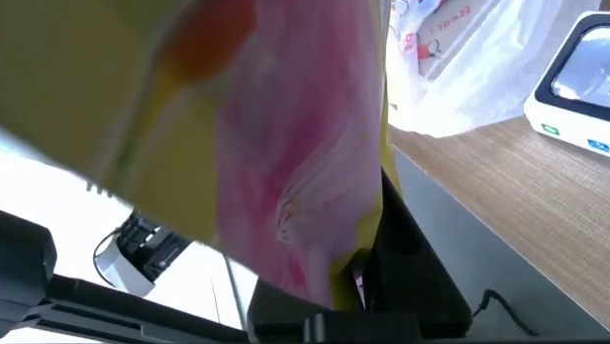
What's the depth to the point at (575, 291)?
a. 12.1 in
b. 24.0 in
a

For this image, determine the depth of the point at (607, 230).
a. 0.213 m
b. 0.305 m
b

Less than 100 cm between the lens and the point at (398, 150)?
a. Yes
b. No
a

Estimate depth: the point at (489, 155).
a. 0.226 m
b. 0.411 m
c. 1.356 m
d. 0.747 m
b

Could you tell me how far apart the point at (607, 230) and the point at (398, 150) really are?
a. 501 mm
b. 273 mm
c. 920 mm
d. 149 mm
b

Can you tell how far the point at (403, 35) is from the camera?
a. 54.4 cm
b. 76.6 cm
a

